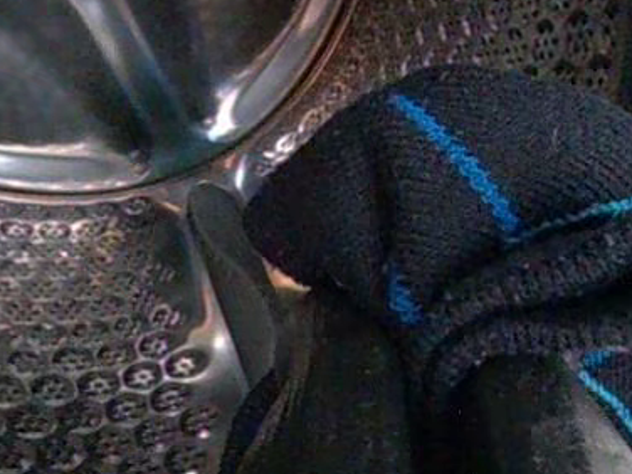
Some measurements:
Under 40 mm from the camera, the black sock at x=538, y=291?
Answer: nope
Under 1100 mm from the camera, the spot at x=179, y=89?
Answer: yep
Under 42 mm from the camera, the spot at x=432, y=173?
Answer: nope
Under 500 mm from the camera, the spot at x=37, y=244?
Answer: yep
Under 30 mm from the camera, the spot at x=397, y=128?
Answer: nope
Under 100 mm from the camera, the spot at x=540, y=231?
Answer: yep
